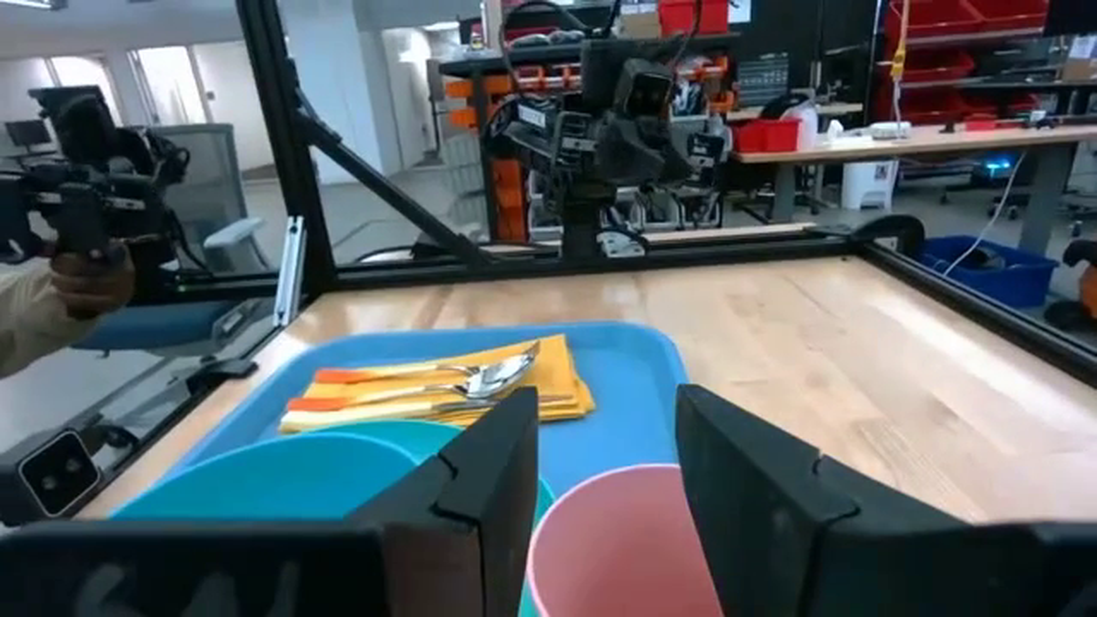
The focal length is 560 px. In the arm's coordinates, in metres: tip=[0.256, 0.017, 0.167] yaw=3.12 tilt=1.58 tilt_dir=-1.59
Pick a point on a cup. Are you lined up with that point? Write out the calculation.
Cup: at (614, 564)
Spot straight below the gripper: below the picture
Error right in the picture ≈ 0.004 m
Error up in the picture ≈ 0.064 m
Picture right, in the arm's axes = (cos(yaw), sin(yaw)) = (cos(3.12), sin(3.12)) = (-1.000, 0.022)
Picture up, in the arm's axes = (-sin(yaw), cos(yaw)) = (-0.022, -1.000)
Move = error right × picture right + error up × picture up = 0.004 × (-1.000, 0.022) + 0.064 × (-0.022, -1.000) = (-0.005, -0.064) m
Target = tip + move = (0.256, 0.017) + (-0.005, -0.064) = (0.251, -0.047) m
Distance to move = √((-0.005)² + (-0.064)²) = 0.064 m
Lined up (within 0.02 m)? 0.064 ≥ 0.02, so no
